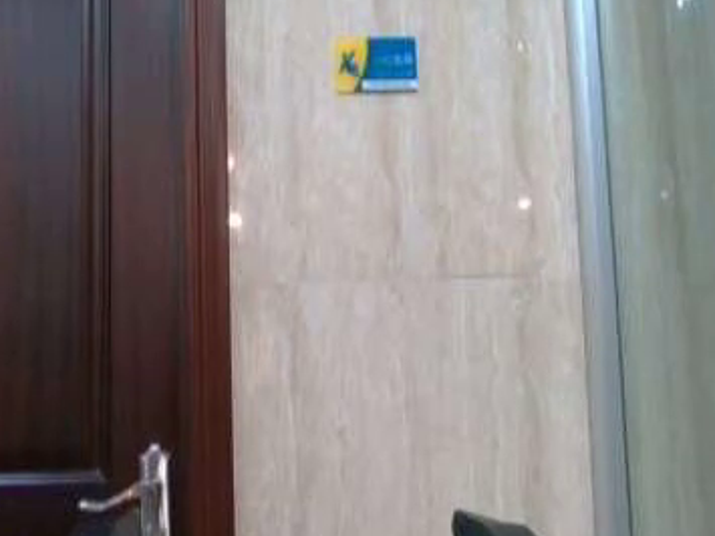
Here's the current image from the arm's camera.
Pixel (391, 127) — depth? Report lengths in cm. 82.1 cm
How far is pixel (450, 150) from where the picture was taken? Report lengths in cm. 82.8 cm
So how far away from us is pixel (538, 371) in this picture? Report lengths in cm. 80.9 cm
